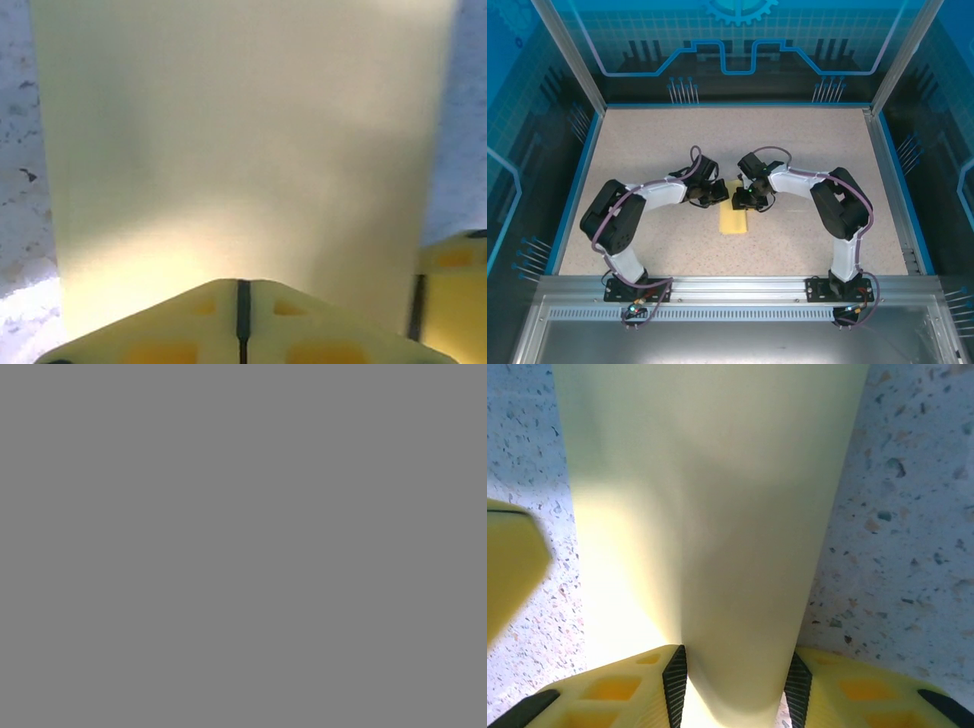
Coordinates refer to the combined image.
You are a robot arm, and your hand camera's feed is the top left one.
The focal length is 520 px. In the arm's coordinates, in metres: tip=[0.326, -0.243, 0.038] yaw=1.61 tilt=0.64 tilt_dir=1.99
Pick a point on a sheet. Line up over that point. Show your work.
Sheet: at (237, 91)
Spot straight below the gripper: (173, 245)
Error right in the picture: about 0.016 m
Error up in the picture: about 0.033 m
Picture right, in the arm's axes = (cos(yaw), sin(yaw)) = (cos(1.61), sin(1.61)) = (-0.039, 0.999)
Picture up, in the arm's axes = (-sin(yaw), cos(yaw)) = (-0.999, -0.039)
Move = error right * picture right + error up * picture up = 0.016 * (-0.039, 0.999) + 0.033 * (-0.999, -0.039) = (-0.034, 0.015) m
Goal = tip + move = (0.326, -0.243) + (-0.034, 0.015) = (0.292, -0.228) m
Distance to move = sqrt((-0.034)^2 + 0.015^2) = 0.037 m
Lined up before the move (within 0.02 m)? 0.037 >= 0.02, so no
